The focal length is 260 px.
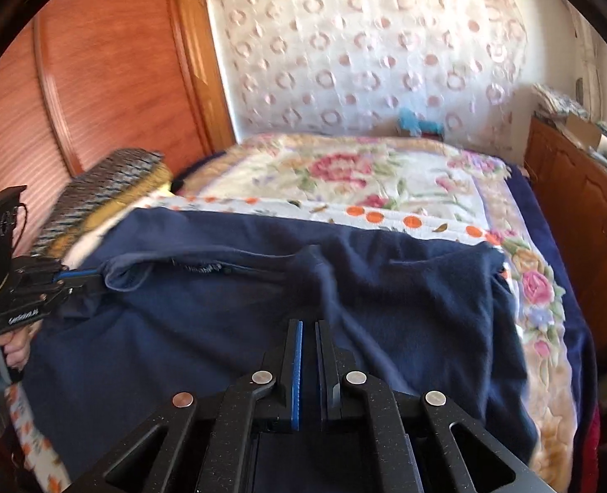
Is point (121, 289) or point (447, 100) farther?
point (447, 100)

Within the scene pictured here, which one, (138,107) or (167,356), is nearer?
(167,356)

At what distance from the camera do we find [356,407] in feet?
0.195

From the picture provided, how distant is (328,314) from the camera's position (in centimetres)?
17.4

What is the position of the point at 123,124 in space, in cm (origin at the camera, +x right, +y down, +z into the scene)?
(-76.1, -53.9, 80.5)

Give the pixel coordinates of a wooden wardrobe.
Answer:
[102,71]

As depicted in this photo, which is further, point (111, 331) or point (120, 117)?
point (120, 117)

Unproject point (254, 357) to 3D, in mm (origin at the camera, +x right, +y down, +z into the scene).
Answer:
(-34, 76, 161)

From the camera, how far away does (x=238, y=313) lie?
0.195m

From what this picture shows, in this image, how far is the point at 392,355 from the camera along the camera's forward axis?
0.147 metres

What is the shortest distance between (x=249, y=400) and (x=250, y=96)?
7.362 feet

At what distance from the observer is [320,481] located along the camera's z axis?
9.2 cm

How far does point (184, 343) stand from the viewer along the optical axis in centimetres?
17.5

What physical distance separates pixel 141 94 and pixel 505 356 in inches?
53.77

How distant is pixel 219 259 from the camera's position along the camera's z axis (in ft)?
0.745

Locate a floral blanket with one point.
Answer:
(372, 179)

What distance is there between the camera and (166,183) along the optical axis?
0.498 metres

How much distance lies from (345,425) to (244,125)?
233.0 centimetres

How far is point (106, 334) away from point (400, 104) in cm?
194.6
